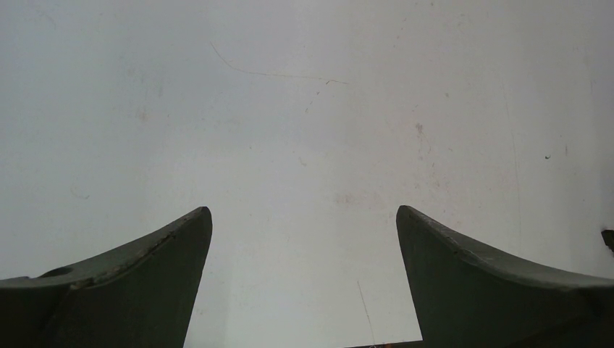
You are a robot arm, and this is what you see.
Am I right that the spot at pixel (528,200) is closer to the camera than the spot at pixel (325,255), or not?
A) No
B) Yes

A)

Am I right that the spot at pixel (25,130) is closer to the camera than the spot at pixel (238,19), or not?
A) No
B) Yes

B)

How far back from the lens is the spot at pixel (150,67)?
A) 31.7 centimetres
B) 64.4 centimetres

A)

